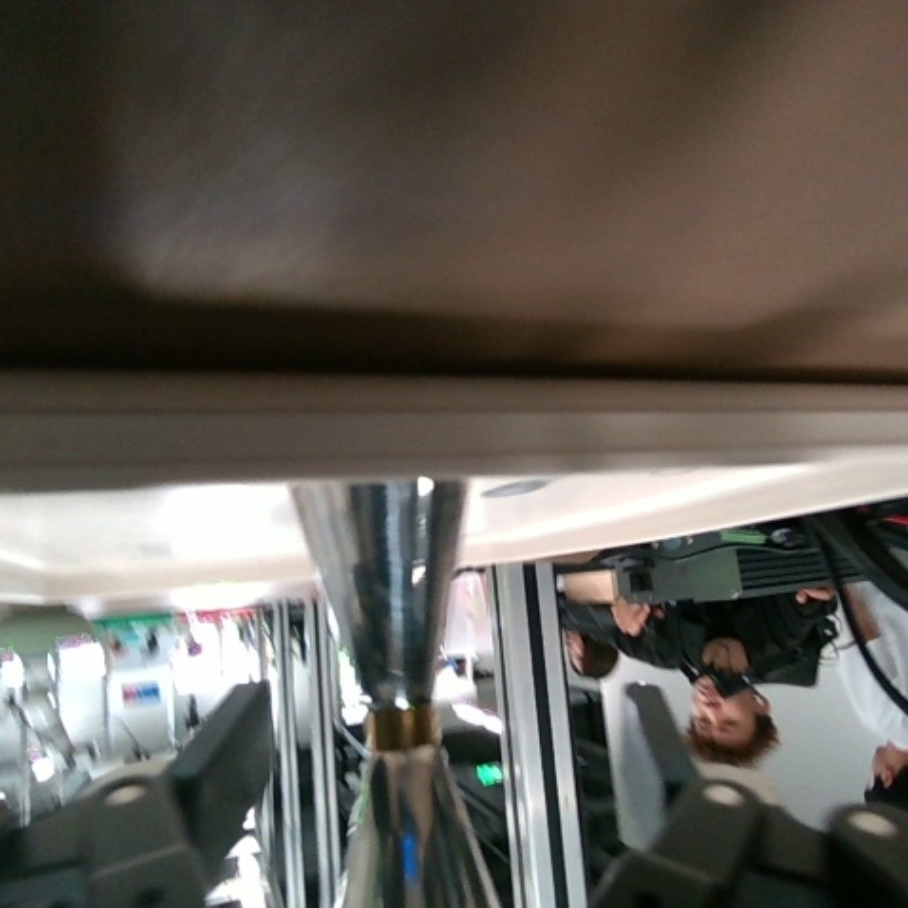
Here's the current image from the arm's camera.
In the wrist cam view, is the jigger at (382,538) up or down from where the gripper points, and by how much? A rough figure will do. Write numbers in words.
Up by five centimetres
what depth is the jigger at (382,538) at
A rough figure will do. Write numbers in words.
Eleven centimetres
